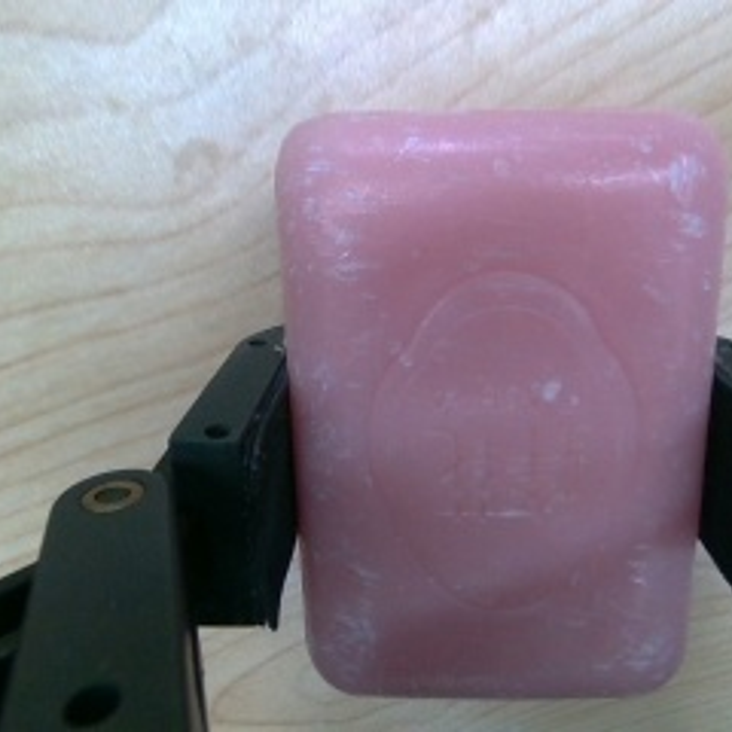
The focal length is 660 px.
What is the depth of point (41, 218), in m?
0.109
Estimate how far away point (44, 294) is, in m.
0.113
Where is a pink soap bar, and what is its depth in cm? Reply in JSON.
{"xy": [504, 236], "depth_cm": 6.9}
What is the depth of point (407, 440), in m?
0.074
